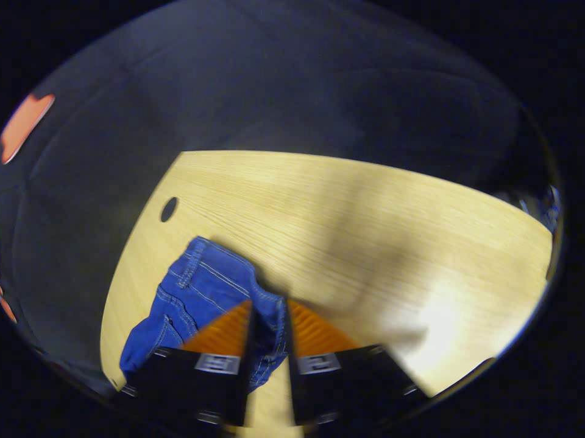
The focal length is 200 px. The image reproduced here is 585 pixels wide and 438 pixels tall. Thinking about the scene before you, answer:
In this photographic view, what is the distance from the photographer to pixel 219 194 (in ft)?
0.764

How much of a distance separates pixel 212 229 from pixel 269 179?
0.296 ft

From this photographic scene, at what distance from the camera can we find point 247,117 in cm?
29.2

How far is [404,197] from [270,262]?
0.425 ft

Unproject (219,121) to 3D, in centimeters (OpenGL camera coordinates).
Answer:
(-12.3, 19.8, -28.9)

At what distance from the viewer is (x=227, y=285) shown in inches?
5.91

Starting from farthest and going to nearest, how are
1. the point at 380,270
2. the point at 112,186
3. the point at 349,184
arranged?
1. the point at 112,186
2. the point at 349,184
3. the point at 380,270

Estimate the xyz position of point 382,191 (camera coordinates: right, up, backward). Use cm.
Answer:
(7.7, 2.6, -15.4)

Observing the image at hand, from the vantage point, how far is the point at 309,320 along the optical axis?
101mm

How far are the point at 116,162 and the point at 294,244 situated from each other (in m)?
0.354

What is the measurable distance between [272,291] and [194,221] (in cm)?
15.2

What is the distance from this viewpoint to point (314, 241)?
0.515 feet

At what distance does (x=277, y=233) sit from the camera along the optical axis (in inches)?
6.79

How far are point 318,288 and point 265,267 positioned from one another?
51mm

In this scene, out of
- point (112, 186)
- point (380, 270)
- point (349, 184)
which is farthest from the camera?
point (112, 186)

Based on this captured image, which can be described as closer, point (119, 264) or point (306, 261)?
point (306, 261)

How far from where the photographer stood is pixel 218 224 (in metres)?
0.208

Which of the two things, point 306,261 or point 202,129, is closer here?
point 306,261

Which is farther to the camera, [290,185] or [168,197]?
[168,197]

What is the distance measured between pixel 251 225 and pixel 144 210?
29.9 cm

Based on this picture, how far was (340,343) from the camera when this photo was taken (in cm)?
7.7

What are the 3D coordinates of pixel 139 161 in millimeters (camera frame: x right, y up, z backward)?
(-288, 131, -276)

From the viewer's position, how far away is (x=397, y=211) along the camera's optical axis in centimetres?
14.1
